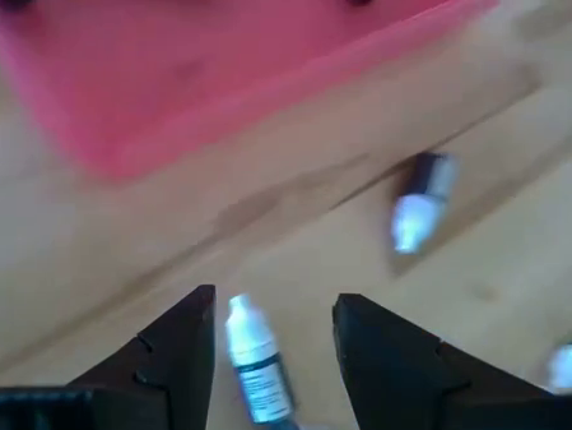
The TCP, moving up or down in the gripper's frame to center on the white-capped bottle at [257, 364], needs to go 0.04 metres down.
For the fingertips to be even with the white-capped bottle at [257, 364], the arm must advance 0.03 metres.
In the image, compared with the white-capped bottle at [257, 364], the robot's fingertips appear higher.
